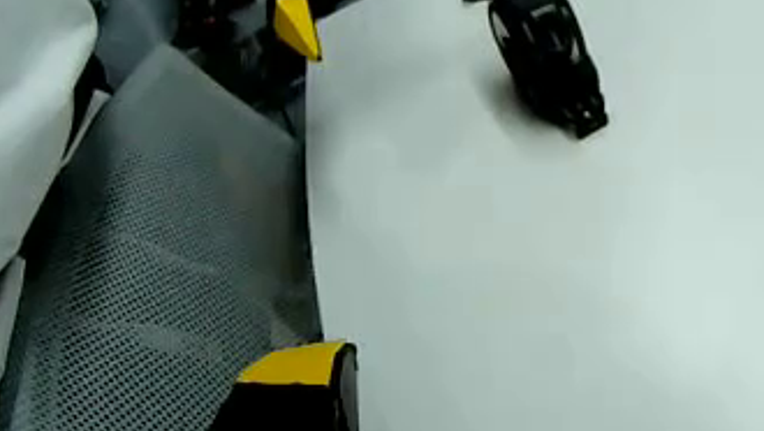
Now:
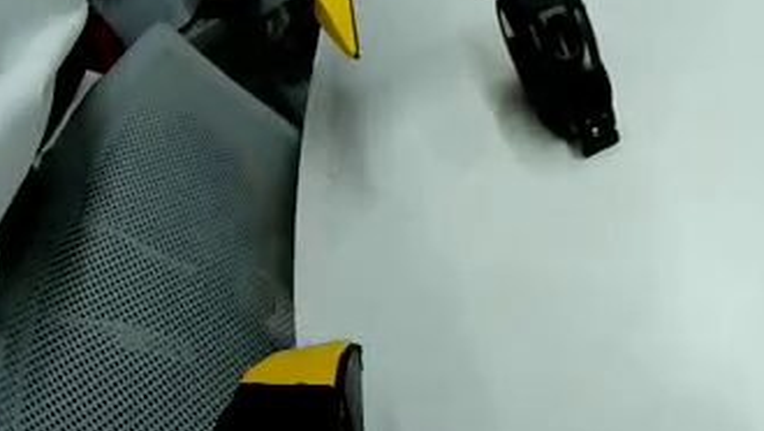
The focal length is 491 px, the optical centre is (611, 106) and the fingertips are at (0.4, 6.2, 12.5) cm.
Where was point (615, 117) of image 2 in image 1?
[603, 101]
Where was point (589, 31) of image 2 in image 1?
[575, 26]
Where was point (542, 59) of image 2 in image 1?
[537, 52]
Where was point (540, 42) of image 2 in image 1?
[533, 38]
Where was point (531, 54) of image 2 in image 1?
[525, 49]
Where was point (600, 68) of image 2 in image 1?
[587, 59]
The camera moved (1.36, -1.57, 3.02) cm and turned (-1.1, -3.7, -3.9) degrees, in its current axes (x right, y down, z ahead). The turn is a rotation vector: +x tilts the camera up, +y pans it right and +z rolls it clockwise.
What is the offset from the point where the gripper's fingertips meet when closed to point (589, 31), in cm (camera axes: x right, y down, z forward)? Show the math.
Match in image 1: (575, 26)
Lens distortion: small
With the camera's turn undone = (575, 26) rotated by (1.1, 3.7, 3.9) degrees = (613, 15)
Parallax in x = 613 - 589 = 24 px
Pixels from centre = 613 - 611 = 2 px
Depth = (focal length * move right - pixels from centre * move ahead) / parallax = (491 * 1.36 - 2 * 3.02) / 24 = (667.76 - 6.04) / 24 = 661.72 / 24 = 27.6 cm
Right of the camera = (x - centre x) * depth / focal length = (589 - 611) * 27.6 / 491 = -1.2 cm
Down from the camera = (y - centre y) * depth / focal length = (31 - 106) * 27.6 / 491 = -4.2 cm
From the fingertips = (right, down, depth) - fingertips = (-1.2, -4.2, 27.6) - (0.4, 6.2, 12.5) = (-1.6, -10.4, 15.1) cm
Between the fingers? no
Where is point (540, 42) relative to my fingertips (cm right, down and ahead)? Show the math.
Match in image 1: (533, 38)
Lens distortion: small
With the camera's turn undone = (533, 38) rotated by (1.1, 3.7, 3.9) degrees = (570, 25)
Parallax in x = 570 - 540 = 30 px
Pixels from centre = 570 - 611 = -41 px
Depth = (focal length * move right - pixels from centre * move ahead) / parallax = (491 * 1.36 - (-41) * 3.02) / 30 = (667.76 - (-123.82)) / 30 = 791.58 / 30 = 26.4 cm
Right of the camera = (x - centre x) * depth / focal length = (540 - 611) * 26.4 / 491 = -3.8 cm
Down from the camera = (y - centre y) * depth / focal length = (42 - 106) * 26.4 / 491 = -3.4 cm
From the fingertips = (right, down, depth) - fingertips = (-3.8, -3.4, 26.4) - (0.4, 6.2, 12.5) = (-4.2, -9.6, 13.9) cm
Between the fingers? no
